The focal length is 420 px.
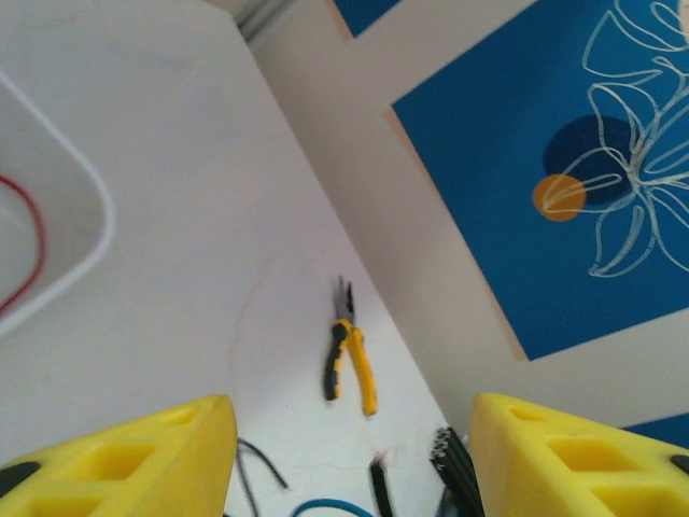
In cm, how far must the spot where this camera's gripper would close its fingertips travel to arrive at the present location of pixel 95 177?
21.6

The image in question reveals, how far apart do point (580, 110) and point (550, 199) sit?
11.3cm

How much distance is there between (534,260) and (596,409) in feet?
0.727

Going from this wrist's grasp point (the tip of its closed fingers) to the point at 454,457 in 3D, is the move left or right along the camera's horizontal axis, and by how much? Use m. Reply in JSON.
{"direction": "right", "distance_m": 0.133}

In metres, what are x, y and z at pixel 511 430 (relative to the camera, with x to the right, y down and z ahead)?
(0.029, 0.030, 0.072)

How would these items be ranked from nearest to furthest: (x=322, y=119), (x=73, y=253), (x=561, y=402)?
(x=73, y=253) → (x=561, y=402) → (x=322, y=119)

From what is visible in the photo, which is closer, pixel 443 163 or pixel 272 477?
pixel 272 477

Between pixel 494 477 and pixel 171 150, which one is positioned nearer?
pixel 494 477

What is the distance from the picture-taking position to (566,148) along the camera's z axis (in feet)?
1.736

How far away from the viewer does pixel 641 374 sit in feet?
1.770

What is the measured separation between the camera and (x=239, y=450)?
0.307 metres

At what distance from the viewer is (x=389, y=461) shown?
0.442m

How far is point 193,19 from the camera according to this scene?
52.6cm

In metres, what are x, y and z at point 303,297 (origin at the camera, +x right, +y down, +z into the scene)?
(-0.045, 0.042, 0.452)

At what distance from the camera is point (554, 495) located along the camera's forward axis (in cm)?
5.7

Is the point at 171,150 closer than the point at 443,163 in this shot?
Yes

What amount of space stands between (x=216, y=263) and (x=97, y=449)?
0.314 metres

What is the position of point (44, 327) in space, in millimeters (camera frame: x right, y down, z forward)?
(-173, 40, 241)

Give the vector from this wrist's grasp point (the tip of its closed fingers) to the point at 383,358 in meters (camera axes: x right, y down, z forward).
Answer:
(0.047, 0.090, 0.436)

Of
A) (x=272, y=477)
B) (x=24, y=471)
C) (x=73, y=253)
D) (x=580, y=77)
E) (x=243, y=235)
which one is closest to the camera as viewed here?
(x=24, y=471)

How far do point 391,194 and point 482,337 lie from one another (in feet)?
0.817

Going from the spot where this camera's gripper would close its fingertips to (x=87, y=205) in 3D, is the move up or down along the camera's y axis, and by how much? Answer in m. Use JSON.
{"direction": "up", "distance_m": 0.065}

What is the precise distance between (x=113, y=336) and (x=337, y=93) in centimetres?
49.4

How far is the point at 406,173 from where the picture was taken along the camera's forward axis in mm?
618

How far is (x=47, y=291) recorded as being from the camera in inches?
7.43

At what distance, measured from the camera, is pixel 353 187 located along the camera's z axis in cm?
65.5

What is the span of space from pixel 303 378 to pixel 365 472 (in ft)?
0.364
